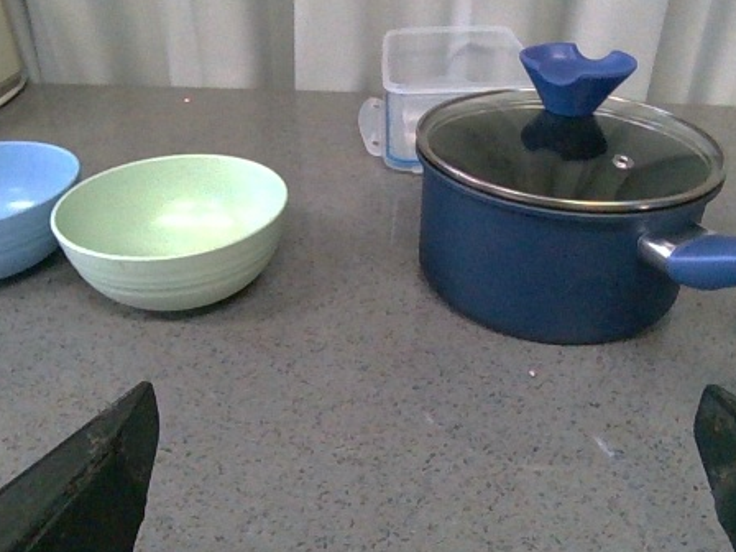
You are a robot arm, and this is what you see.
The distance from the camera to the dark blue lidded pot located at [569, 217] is 31 cm.
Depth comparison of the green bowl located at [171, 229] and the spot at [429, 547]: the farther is the green bowl located at [171, 229].
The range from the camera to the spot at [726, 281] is 29 cm.
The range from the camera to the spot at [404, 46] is 72 cm.
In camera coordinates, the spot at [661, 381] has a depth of 34 cm.
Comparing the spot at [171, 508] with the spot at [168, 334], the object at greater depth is the spot at [168, 334].
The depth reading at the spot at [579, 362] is 35 cm.
